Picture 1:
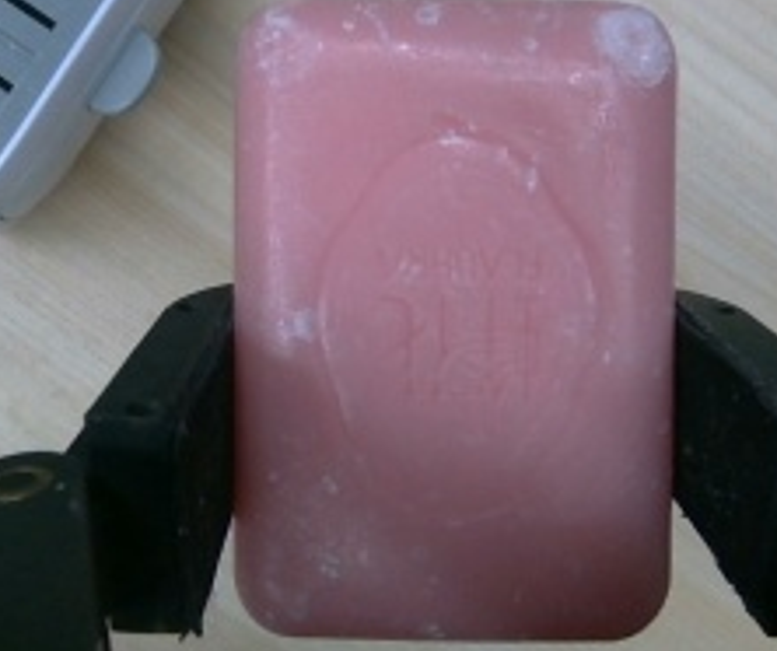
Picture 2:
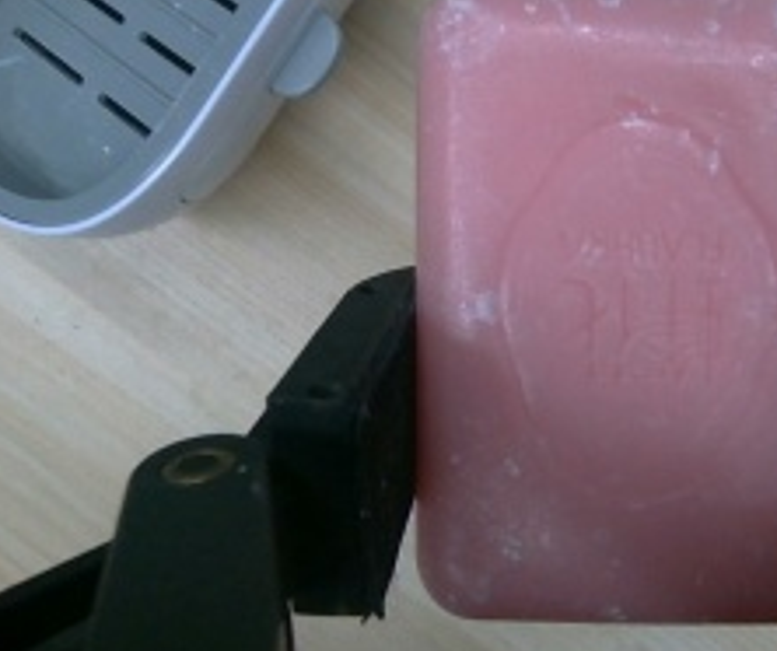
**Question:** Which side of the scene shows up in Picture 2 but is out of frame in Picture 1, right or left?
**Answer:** Left

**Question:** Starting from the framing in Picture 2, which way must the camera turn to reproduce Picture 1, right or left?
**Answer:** Right

